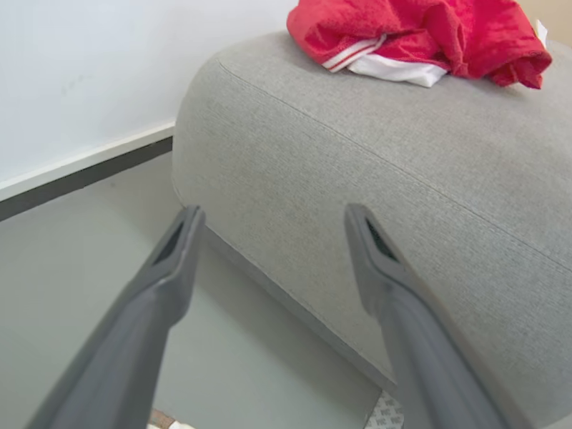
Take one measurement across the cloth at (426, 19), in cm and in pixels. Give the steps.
Real size ~ 26.2 cm
Edge pixels: (299, 3), (535, 34)
Size in pixels = sqrt((535 - 299)**2 + (34 - 3)**2) = 238 px
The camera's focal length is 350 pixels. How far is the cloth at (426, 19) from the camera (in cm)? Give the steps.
Depth = focal length * real size / size in pixels = 350 * 26.2 / 238 = 38.5 cm
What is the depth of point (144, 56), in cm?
62.1
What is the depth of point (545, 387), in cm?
29.8
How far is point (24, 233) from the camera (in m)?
0.564
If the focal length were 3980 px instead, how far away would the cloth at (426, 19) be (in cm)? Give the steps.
Depth = focal length * real size / size in pixels = 3980 * 26.2 / 238 = 438.1 cm
